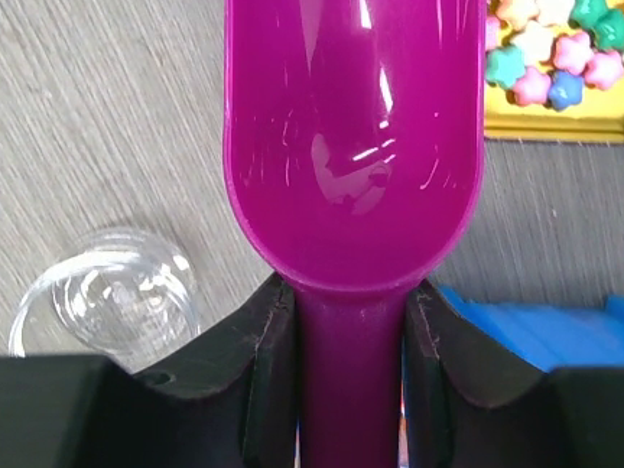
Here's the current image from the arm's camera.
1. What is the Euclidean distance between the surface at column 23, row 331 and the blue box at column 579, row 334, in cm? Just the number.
32.1
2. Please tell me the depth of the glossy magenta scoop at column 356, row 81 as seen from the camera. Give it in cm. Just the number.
12.7
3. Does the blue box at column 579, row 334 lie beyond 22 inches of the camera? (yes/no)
no
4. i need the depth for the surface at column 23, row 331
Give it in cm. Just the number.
33.1
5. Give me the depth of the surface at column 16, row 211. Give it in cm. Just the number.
30.8
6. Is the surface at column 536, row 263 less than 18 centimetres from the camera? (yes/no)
no
